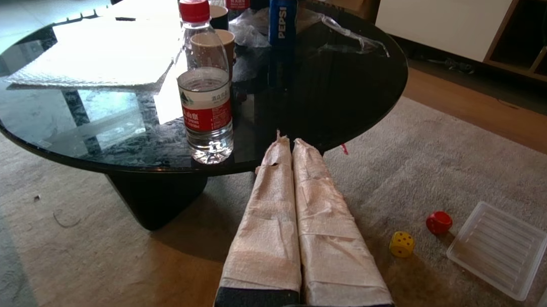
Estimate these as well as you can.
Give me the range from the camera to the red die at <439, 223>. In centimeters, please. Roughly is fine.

That's 92 centimeters.

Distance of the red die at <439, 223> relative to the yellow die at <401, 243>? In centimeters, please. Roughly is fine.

Just about 15 centimeters.

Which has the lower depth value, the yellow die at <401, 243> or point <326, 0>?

It looks like the yellow die at <401, 243> is nearer.

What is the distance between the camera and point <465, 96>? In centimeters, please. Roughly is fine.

That's 161 centimeters.

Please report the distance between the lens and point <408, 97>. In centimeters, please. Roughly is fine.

Depth: 156 centimeters.

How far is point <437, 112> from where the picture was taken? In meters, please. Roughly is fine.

Around 1.47 meters.

